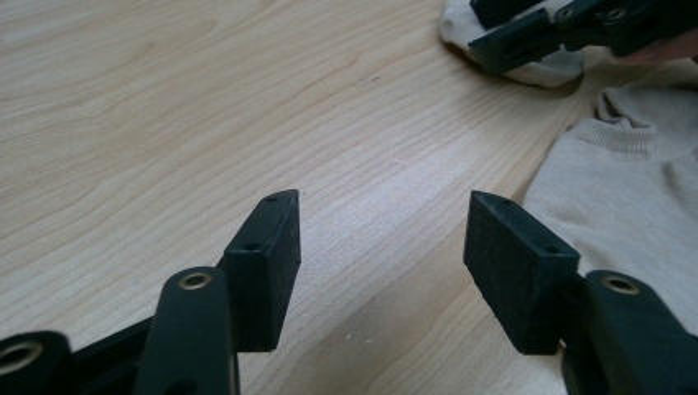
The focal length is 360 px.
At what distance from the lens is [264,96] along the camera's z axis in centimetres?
20.0

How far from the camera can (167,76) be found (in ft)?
0.681

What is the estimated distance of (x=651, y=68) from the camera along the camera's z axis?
8.76 inches

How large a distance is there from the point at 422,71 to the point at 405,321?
14.9 cm

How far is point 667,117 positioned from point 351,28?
188 millimetres

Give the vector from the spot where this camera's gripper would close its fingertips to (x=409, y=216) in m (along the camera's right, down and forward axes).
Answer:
(0.017, 0.002, 0.046)

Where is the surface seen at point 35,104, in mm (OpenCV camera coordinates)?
(-169, -50, 192)

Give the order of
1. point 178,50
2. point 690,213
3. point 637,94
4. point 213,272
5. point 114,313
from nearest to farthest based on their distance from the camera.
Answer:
point 213,272, point 114,313, point 690,213, point 637,94, point 178,50

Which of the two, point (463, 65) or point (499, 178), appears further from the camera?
point (463, 65)

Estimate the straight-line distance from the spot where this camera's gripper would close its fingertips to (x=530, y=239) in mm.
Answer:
48

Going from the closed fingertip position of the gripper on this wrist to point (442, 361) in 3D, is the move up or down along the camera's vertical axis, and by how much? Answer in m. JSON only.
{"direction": "down", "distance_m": 0.052}

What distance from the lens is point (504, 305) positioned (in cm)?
8.1

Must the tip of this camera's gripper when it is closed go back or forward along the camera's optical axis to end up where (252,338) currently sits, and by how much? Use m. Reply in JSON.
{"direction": "back", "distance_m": 0.037}

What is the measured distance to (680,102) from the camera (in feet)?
0.627

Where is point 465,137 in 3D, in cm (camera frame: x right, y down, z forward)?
(6.2, -3.1, 18.6)

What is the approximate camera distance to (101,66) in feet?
0.692

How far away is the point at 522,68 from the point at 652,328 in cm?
18.2

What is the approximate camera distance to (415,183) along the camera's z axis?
0.169 m

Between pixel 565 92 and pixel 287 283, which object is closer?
pixel 287 283

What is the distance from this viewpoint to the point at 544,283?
2.71 inches

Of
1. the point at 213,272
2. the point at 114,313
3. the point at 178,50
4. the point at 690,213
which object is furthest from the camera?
the point at 178,50

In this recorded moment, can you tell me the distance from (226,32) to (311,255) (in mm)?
172

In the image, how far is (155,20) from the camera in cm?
24.0

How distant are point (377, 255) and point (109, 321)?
0.341 ft

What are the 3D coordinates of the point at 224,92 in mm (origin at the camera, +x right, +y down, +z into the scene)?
(-69, -59, 201)

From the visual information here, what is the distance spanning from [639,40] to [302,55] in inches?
6.87

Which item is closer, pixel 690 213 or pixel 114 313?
pixel 114 313
